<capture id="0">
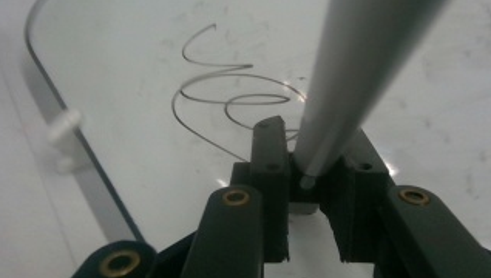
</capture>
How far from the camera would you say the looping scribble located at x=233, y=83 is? Depth: 14.8 centimeters.
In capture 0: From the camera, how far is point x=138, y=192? It's about 15.2 centimeters away.
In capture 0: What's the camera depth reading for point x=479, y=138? 10.0 centimeters, roughly.
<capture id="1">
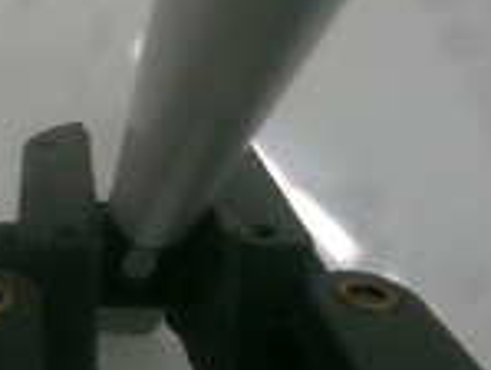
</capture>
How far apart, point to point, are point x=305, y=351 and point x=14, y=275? ~3.0 centimeters
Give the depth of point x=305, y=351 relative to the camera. It's about 7.4 centimeters away.
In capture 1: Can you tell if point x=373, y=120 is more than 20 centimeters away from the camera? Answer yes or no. No.
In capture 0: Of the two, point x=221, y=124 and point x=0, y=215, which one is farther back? Point x=0, y=215 is deeper.
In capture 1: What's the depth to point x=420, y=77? The depth is 12.5 centimeters.
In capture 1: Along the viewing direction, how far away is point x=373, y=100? Looks like 12.4 centimeters.
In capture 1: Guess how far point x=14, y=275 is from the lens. I'd say 7.2 centimeters.
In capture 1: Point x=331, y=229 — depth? That's 11.9 centimeters.
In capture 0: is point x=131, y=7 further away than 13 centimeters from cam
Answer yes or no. Yes.
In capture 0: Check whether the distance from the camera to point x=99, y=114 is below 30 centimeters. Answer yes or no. Yes.
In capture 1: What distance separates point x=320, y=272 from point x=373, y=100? I get 5.3 centimeters.
